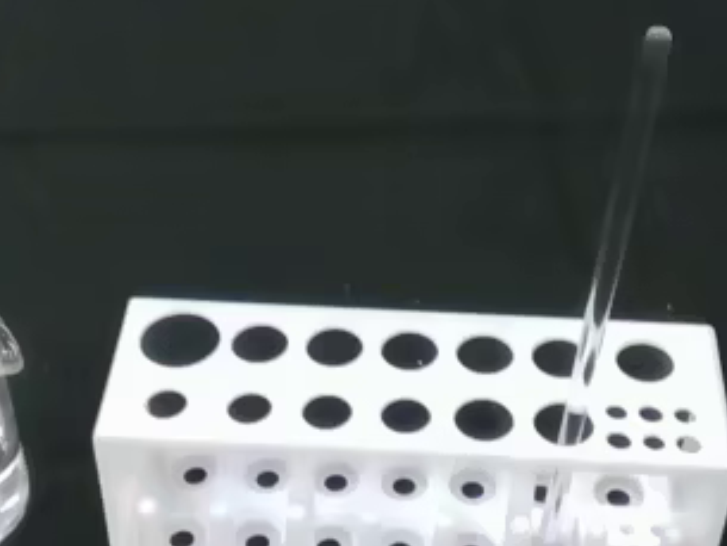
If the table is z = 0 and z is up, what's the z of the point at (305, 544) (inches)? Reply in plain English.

Its height is 1.3 inches.

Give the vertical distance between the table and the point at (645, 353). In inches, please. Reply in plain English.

It's 3.1 inches up.

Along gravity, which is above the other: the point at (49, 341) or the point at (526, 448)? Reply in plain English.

The point at (526, 448) is higher.

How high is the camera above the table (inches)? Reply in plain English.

The camera is at 19.3 inches.

